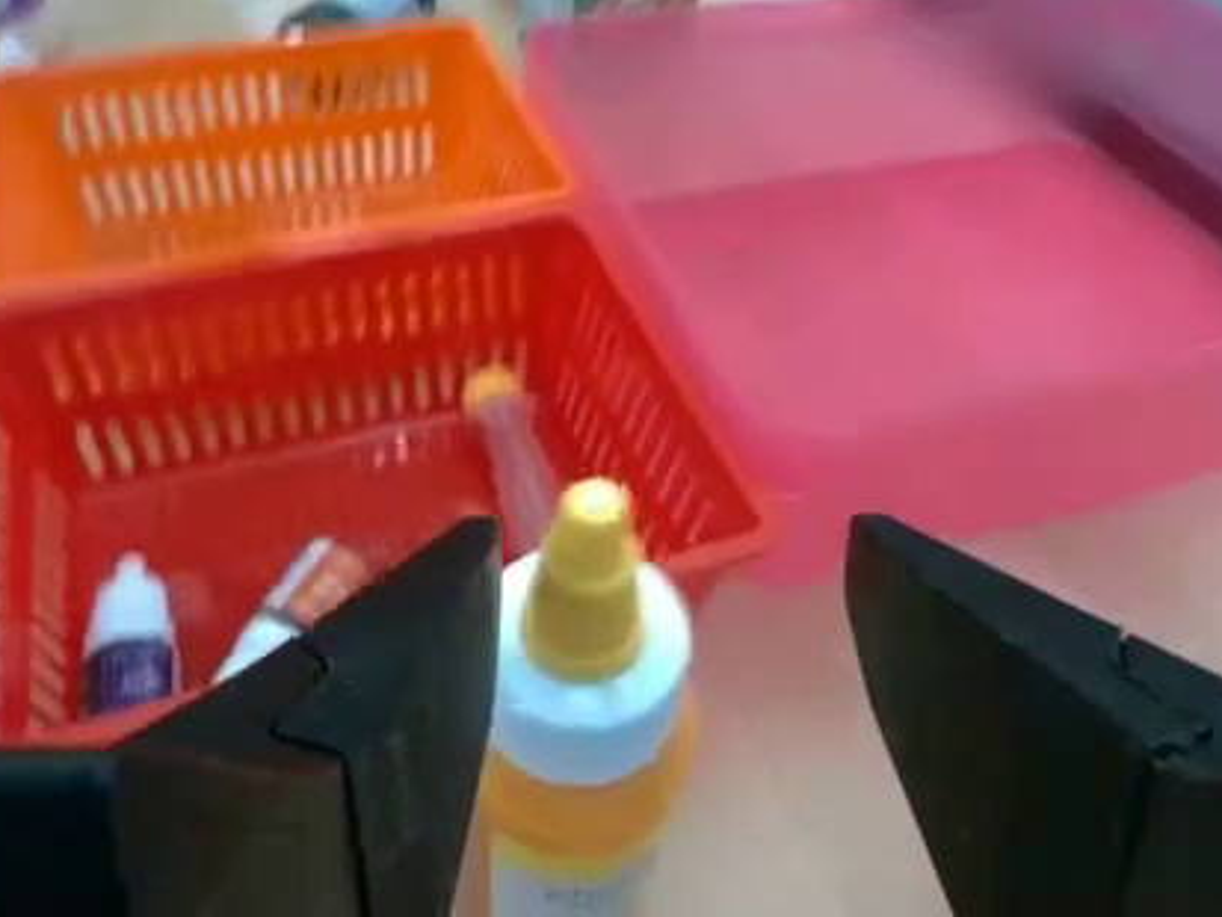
Is it false that the red basket at <202, 418> sits right of the photo's centre?
yes
If a printed copy of the photo were rotated by 180 degrees twice, where would the red basket at <202, 418> be, left or right?
left
Which way should the camera turn, left or right, for the orange basket at <170, 161> to leave the frame before whatever is at the centre of the current view does?
right
